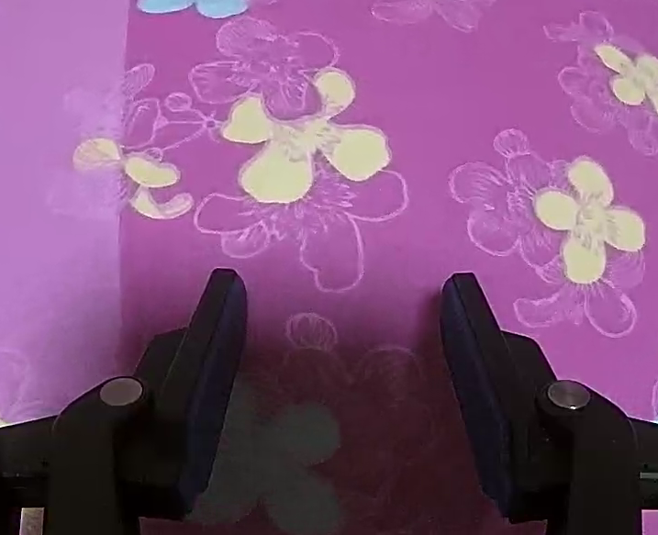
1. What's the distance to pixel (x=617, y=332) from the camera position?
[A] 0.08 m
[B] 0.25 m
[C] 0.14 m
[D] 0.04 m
[C]
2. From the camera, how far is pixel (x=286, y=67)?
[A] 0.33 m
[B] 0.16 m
[B]
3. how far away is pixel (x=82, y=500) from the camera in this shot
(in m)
0.06 m
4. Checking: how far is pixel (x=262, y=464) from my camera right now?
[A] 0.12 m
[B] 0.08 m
[A]
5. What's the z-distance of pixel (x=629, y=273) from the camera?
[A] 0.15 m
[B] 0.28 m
[A]
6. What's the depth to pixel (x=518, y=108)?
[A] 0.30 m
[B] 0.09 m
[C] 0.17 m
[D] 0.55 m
[C]
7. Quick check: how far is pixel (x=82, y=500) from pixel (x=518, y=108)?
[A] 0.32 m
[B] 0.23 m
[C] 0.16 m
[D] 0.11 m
[C]
